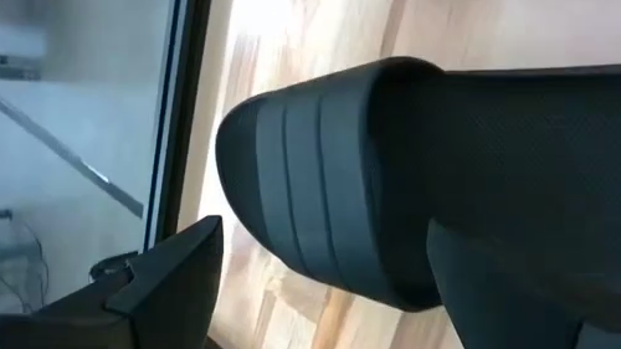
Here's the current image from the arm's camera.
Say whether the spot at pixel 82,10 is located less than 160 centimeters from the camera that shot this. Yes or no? no
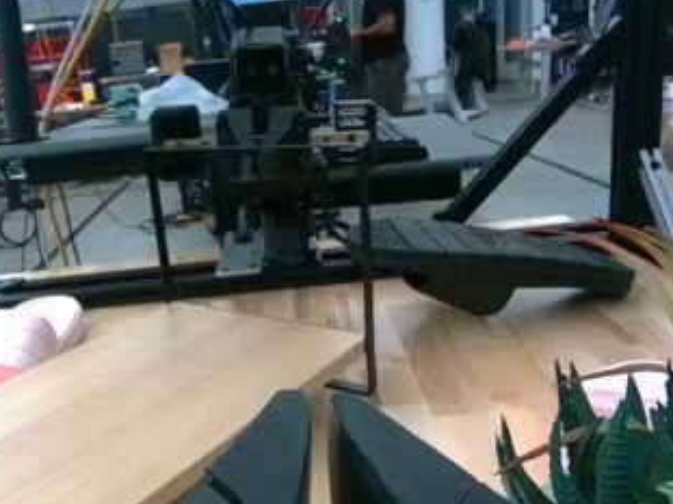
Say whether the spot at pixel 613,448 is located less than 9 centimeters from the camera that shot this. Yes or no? no
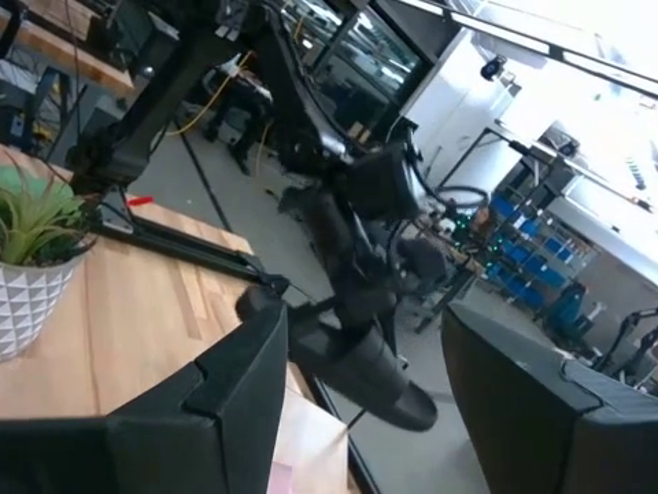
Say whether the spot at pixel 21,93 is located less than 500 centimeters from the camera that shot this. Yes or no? yes
